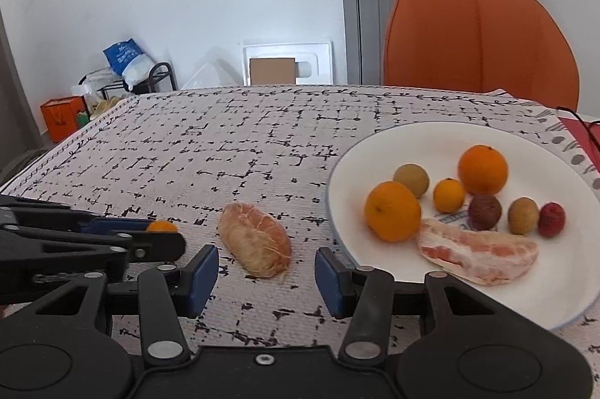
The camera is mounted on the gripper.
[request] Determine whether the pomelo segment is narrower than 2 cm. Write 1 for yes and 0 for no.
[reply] 0
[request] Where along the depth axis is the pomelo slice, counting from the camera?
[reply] approx. 16.1 cm
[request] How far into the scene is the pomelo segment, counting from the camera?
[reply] approx. 21.0 cm
